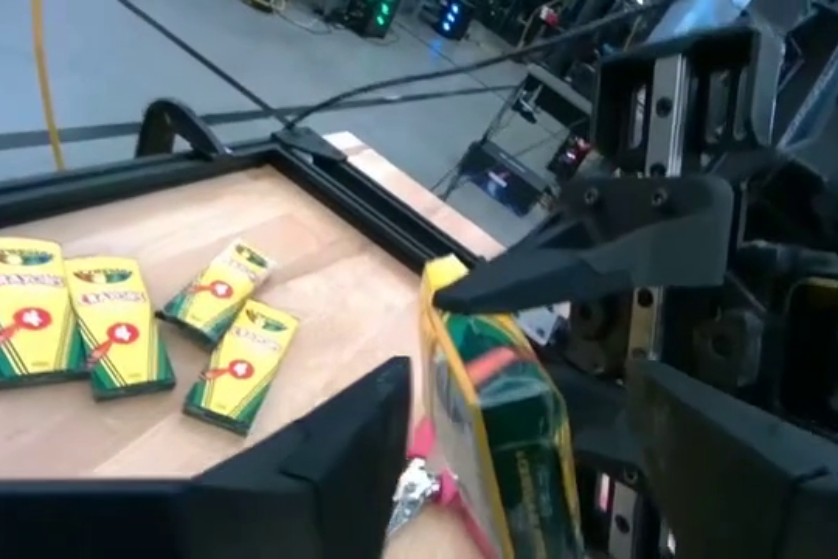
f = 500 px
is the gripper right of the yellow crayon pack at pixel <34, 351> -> yep
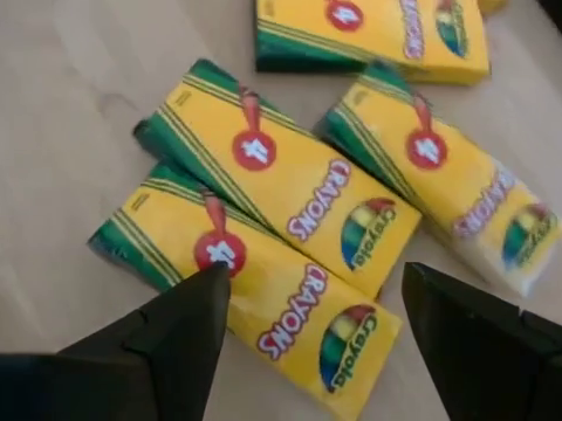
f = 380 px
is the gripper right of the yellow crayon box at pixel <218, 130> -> yep
